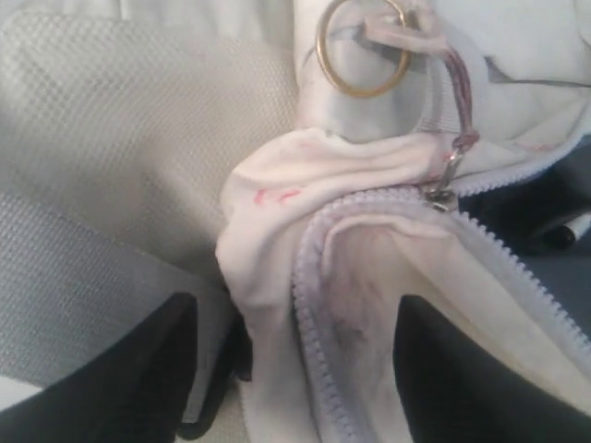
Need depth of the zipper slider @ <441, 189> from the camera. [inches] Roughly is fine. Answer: 5
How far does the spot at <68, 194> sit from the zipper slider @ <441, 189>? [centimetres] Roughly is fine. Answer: 10
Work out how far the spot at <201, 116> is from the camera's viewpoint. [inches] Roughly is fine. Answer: 5
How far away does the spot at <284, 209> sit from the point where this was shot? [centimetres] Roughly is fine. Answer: 12
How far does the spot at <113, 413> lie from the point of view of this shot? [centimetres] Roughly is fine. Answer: 7
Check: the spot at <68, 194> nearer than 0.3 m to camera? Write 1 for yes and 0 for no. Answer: 1
